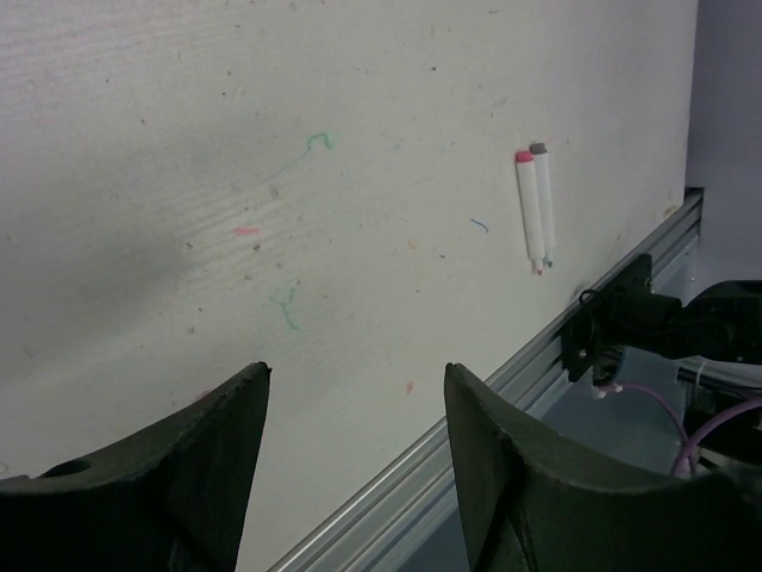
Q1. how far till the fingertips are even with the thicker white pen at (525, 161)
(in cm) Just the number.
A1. 23.1

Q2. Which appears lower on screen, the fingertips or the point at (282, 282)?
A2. the fingertips

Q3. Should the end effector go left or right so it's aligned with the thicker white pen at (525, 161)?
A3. right

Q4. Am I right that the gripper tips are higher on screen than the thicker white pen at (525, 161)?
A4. no

